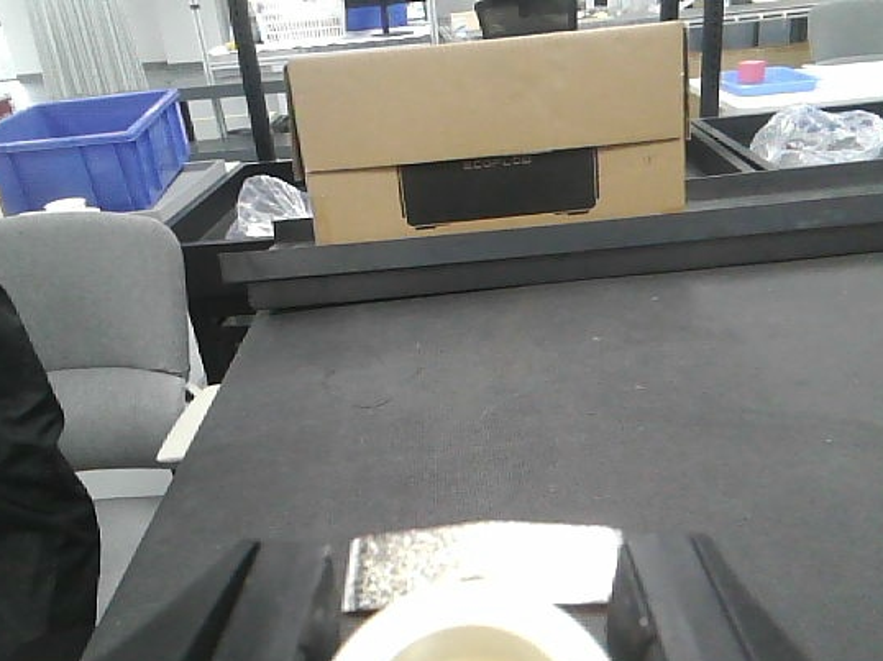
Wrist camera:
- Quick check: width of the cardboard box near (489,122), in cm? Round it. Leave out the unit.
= 22
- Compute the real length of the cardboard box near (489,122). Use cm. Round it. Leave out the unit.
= 47
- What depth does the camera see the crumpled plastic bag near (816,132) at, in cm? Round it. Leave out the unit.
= 173
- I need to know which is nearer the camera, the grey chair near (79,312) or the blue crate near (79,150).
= grey chair
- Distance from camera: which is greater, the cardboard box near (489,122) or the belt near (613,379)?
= cardboard box
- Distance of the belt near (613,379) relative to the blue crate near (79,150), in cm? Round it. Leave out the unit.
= 118
